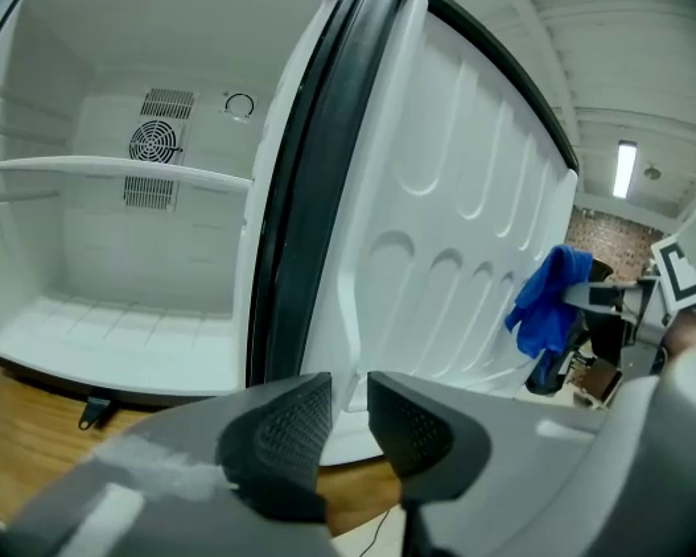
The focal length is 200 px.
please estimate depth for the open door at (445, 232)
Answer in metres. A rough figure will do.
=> It's 0.15 metres away.
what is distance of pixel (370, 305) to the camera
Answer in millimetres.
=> Maybe 154 millimetres.
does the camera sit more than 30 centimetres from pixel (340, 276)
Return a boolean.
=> False
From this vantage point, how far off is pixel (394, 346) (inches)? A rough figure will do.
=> It's roughly 7 inches from the lens.
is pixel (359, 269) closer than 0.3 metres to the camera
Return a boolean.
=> True
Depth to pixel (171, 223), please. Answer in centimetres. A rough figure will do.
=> The depth is 26 centimetres.
